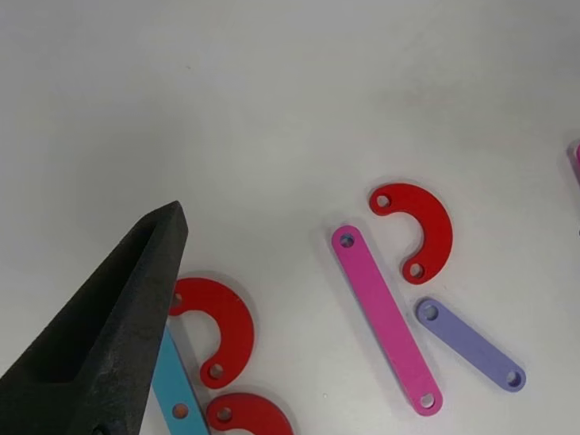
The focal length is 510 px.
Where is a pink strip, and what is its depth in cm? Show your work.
Location: (372, 294)
Edge pixels: (339, 227), (433, 413)
Apparent span = √((433 − 339)² + (413 − 227)²) = 208 px
Real span ≈ 13.2 cm
Depth = focal length × real span / apparent span = 510 × 13.2 / 208 = 32.4 cm
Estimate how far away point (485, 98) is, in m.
0.362
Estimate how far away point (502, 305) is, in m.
0.347
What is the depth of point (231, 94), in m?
0.341
